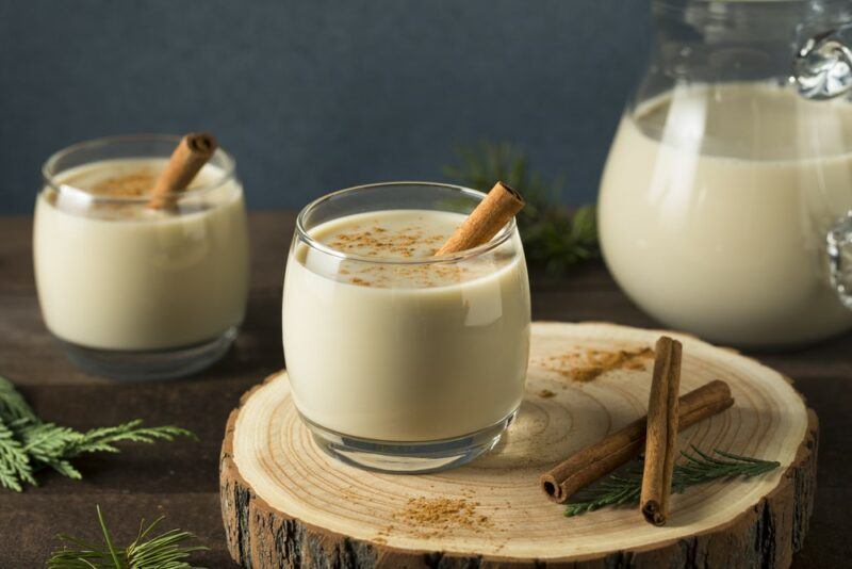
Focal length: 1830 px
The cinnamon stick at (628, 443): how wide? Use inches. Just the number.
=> 0.4
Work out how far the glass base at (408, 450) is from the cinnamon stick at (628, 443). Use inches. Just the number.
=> 3.0
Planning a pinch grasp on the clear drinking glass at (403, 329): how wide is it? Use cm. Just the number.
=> 8.3
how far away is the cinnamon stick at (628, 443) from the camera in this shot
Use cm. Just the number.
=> 62.8
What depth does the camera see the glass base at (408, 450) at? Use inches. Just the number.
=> 24.2
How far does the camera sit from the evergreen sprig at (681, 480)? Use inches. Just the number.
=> 24.1
